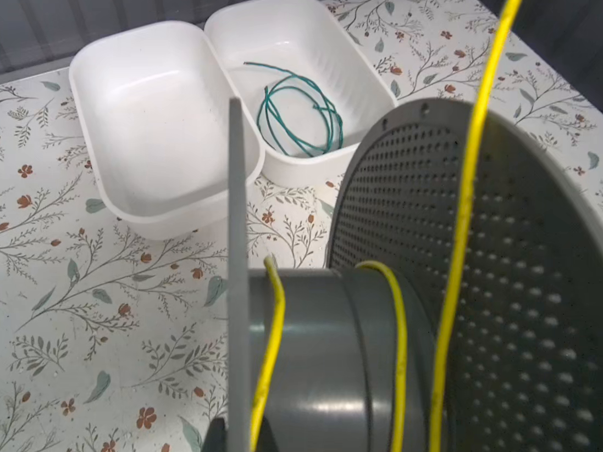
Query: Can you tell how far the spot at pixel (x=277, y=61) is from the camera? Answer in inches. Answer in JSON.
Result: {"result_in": 20.3}
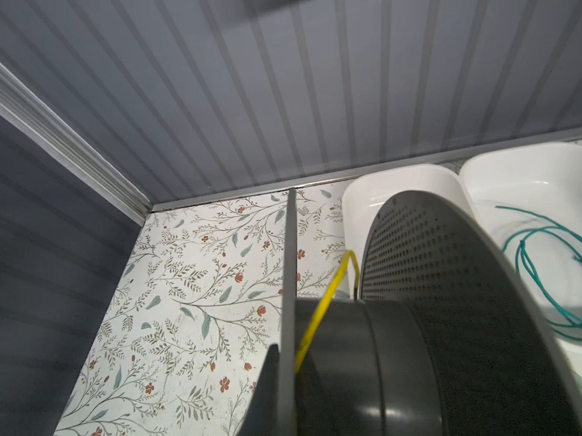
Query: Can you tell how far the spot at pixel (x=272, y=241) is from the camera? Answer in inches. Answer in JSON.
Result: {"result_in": 18.0}
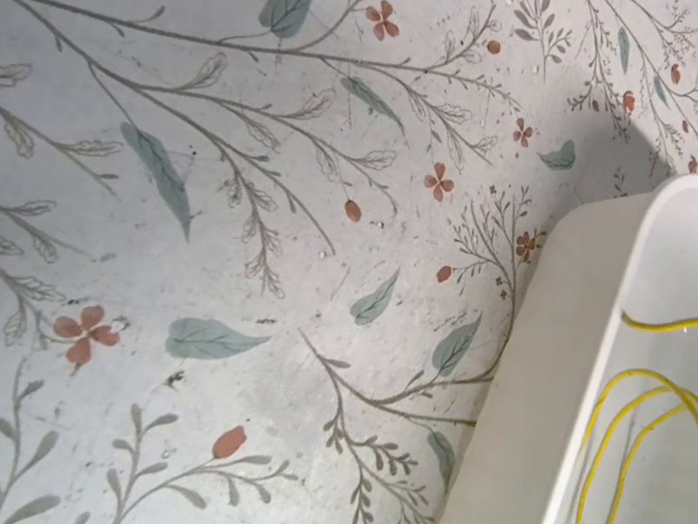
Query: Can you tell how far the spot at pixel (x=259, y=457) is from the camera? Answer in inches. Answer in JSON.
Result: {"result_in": 8.2}
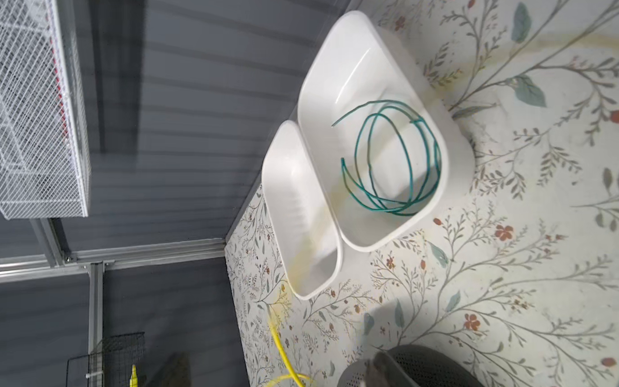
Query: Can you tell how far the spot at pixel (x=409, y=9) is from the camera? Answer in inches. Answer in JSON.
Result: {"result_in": 14.4}
